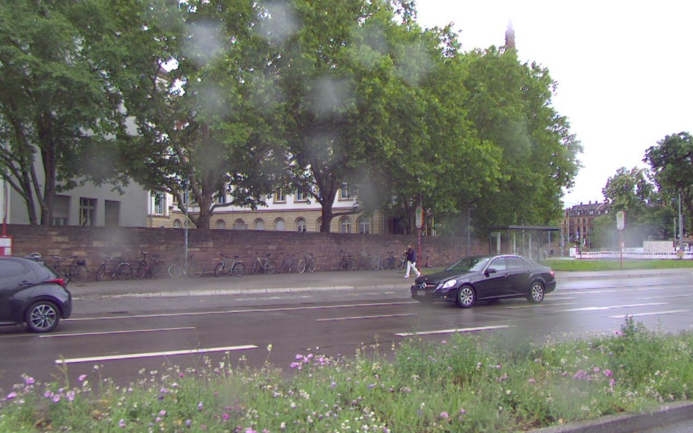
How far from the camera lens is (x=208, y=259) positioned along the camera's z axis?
85.4ft

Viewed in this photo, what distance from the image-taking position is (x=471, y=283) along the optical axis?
16.1 metres

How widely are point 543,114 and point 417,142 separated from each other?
72.8ft

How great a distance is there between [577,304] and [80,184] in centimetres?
2697

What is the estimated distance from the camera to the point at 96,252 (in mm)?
21985

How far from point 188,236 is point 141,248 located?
2428 mm

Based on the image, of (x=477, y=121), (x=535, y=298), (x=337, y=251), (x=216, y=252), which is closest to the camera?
(x=535, y=298)

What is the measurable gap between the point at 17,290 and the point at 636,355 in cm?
1002

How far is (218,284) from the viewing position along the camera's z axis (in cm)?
2001

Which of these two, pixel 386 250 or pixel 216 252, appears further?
pixel 386 250

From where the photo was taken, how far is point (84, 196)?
31592 mm

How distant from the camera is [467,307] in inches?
623

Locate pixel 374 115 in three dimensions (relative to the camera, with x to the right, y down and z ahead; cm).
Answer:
(118, -425, 2441)

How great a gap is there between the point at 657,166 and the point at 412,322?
5241 cm

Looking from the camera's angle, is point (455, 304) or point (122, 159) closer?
point (455, 304)

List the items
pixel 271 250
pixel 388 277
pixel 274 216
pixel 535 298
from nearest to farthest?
pixel 535 298, pixel 388 277, pixel 271 250, pixel 274 216

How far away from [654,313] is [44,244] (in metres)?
20.2

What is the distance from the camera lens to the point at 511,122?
1431 inches

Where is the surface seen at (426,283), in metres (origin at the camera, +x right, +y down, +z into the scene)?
(2.29, 1.86, 16.26)

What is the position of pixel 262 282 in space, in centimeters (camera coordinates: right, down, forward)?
(-329, 249, 2119)

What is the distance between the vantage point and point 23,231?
20.1 metres

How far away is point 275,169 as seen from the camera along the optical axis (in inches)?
1413

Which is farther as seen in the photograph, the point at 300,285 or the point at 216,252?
the point at 216,252
